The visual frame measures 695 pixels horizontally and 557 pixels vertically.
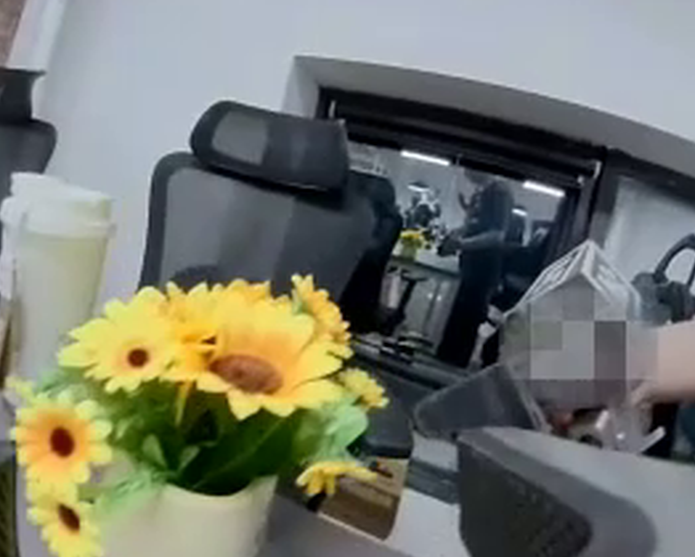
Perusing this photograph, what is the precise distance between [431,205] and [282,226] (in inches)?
25.74

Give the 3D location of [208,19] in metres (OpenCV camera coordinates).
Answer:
(-0.390, -0.796, 1.020)

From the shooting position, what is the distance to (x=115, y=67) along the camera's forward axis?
1.09 meters

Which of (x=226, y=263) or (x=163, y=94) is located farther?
(x=163, y=94)

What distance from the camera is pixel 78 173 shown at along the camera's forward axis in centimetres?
116.0

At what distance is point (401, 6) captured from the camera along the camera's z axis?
0.92 m

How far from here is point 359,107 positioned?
1154 millimetres

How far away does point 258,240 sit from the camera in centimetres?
75.4

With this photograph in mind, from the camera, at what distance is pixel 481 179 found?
121.0 cm

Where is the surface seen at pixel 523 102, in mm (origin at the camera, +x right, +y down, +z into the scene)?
(446, -415, 929)

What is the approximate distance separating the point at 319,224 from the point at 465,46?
1.936ft

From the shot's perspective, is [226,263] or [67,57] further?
[67,57]

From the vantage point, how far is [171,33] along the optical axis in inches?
41.17

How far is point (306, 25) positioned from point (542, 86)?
0.62 metres

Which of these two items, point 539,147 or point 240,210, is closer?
point 240,210

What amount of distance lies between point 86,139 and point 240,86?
62.6cm

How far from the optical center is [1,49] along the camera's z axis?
1.05 metres
